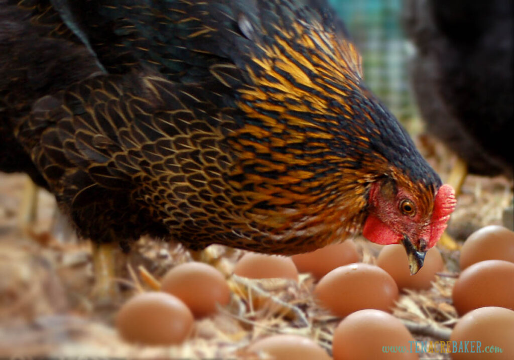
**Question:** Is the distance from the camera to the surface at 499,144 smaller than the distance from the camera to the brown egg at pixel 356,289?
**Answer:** no

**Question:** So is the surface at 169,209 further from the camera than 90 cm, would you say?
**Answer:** no

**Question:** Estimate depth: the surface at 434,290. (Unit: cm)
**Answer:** about 57.6 cm

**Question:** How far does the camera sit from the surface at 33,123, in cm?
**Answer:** about 49.9 cm

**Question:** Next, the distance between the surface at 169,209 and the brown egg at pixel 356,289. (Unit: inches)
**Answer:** about 5.0 in

